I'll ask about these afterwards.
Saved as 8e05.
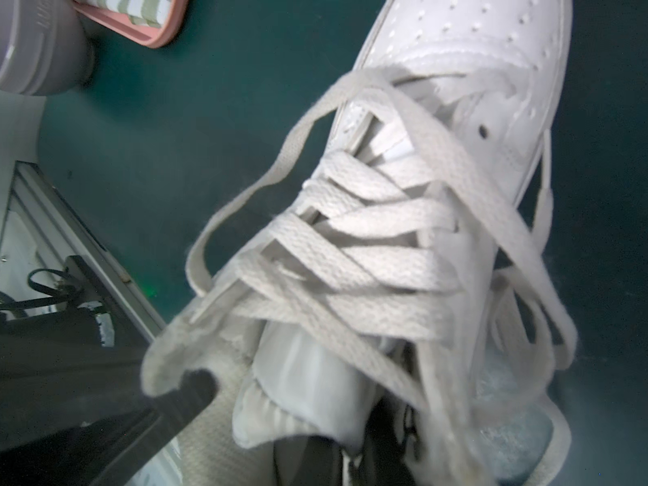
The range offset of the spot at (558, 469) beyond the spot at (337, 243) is 0.043 metres.
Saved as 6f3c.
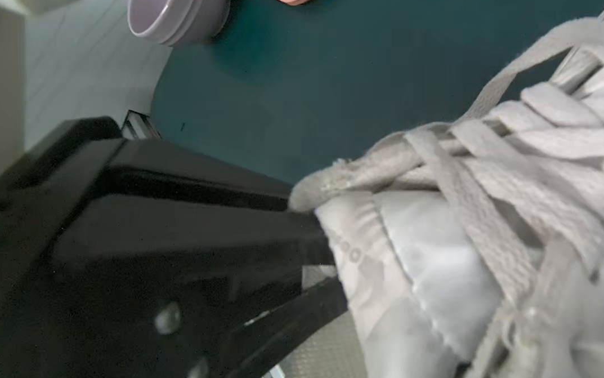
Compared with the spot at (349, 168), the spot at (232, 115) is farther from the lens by 0.304 metres.
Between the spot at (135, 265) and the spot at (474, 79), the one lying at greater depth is the spot at (474, 79).
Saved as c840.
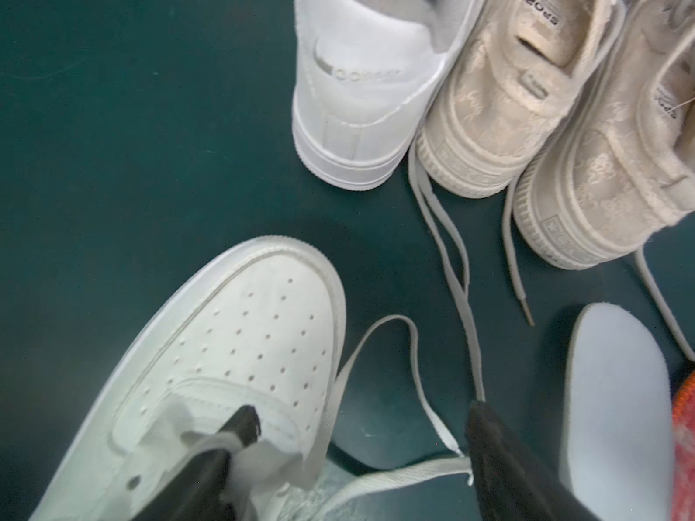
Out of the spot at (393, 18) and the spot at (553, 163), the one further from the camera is the spot at (553, 163).
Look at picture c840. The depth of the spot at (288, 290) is 0.141 metres.
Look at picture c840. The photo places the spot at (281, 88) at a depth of 0.211 metres.
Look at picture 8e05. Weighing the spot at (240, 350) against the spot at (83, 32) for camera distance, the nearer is the spot at (240, 350).
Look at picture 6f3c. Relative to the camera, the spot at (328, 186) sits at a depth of 0.102 metres.
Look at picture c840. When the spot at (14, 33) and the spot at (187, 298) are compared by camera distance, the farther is the spot at (14, 33).
